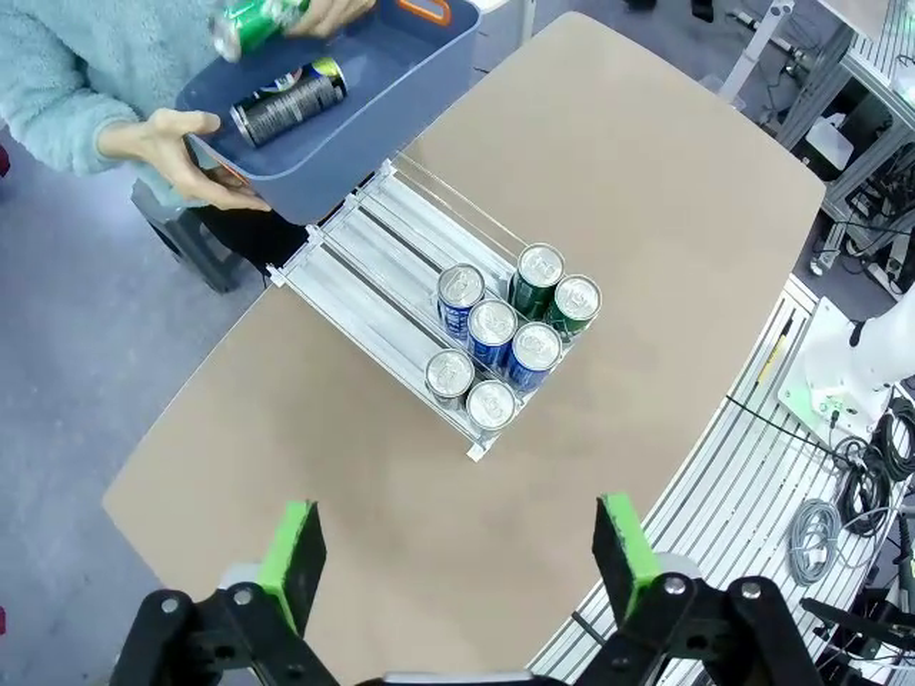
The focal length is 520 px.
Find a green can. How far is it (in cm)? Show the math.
Location: (574, 310)
Endpoints: (557, 288), (590, 322)
Apparent size = √((590 - 557)² + (322 - 288)²) = 47 px
True size ≈ 5.0 cm
Depth = focal length · true size / apparent size = 520 · 5.0 / 47 = 55.3 cm
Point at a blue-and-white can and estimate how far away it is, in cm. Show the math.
Location: (493, 320)
Endpoints: (469, 333), (513, 333)
Apparent size = 513 - 469 = 44 px
True size ≈ 4.6 cm
Depth = focal length · true size / apparent size = 520 · 4.6 / 44 = 54.4 cm
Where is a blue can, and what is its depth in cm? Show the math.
Location: (462, 286)
Endpoints: (439, 303), (476, 303)
Apparent size = 476 - 439 = 37 px
True size ≈ 4.0 cm
Depth = focal length · true size / apparent size = 520 · 4.0 / 37 = 56.2 cm
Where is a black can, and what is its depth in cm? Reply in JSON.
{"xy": [265, 115], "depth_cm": 43.9}
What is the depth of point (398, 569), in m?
0.60
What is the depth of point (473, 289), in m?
0.54
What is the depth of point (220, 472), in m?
0.63
